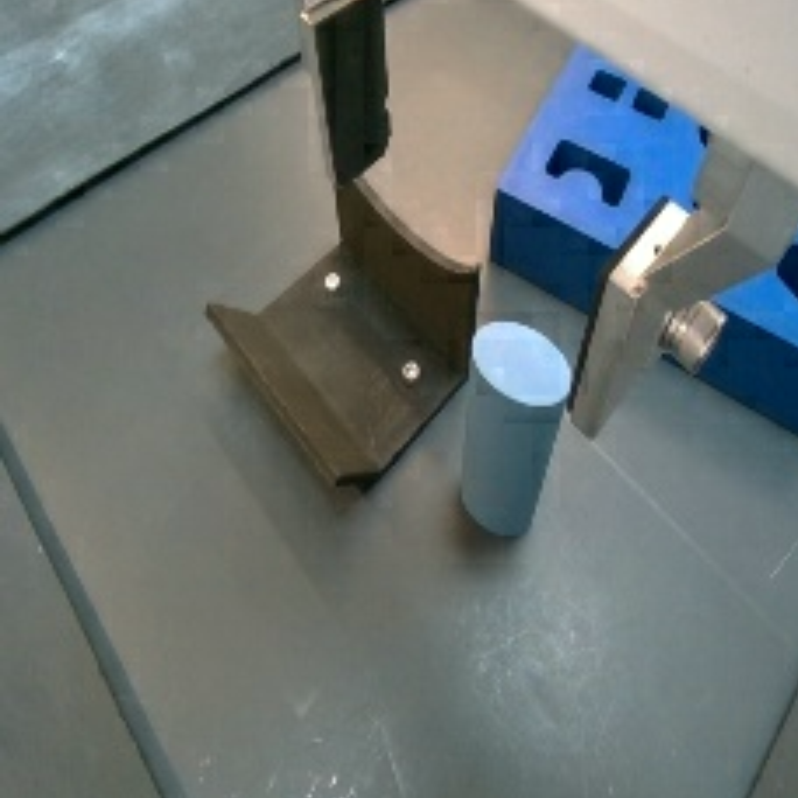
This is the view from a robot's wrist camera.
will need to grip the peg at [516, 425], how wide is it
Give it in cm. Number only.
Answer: 4.0
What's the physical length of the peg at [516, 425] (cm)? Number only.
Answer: 10.0
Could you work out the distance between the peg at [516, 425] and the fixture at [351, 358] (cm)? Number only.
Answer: 14.3
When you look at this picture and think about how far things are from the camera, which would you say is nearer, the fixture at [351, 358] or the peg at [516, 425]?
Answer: peg
